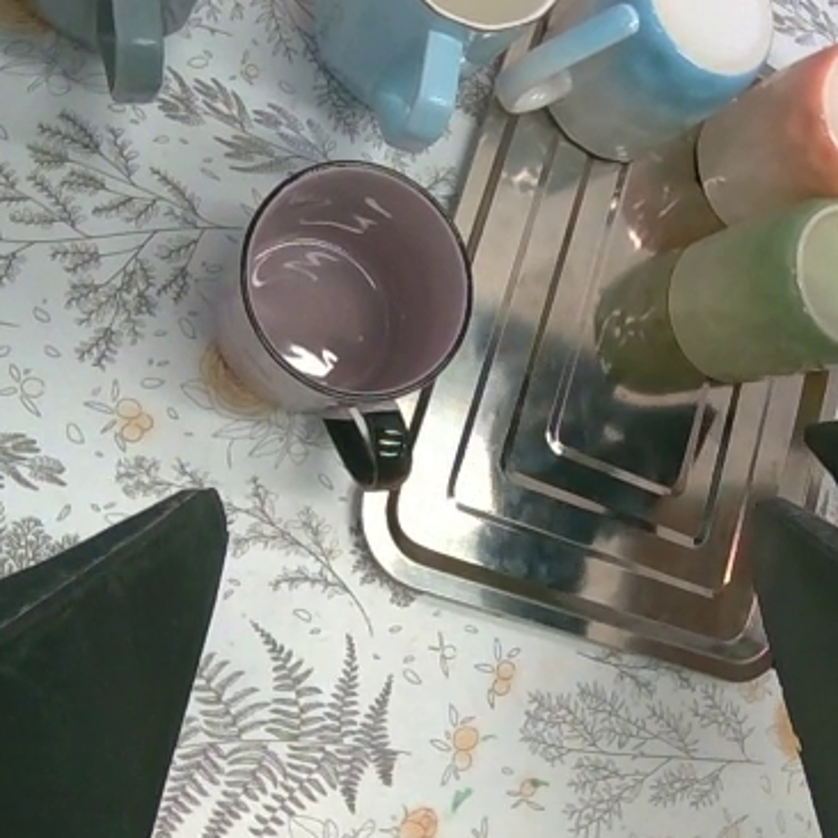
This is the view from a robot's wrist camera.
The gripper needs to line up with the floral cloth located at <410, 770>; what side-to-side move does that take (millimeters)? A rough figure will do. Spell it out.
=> thirty-six millimetres to the left
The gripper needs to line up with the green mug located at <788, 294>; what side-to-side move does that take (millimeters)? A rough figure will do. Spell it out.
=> one hundred thirty-eight millimetres to the right
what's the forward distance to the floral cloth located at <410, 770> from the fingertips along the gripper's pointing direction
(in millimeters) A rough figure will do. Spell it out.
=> fifty-two millimetres
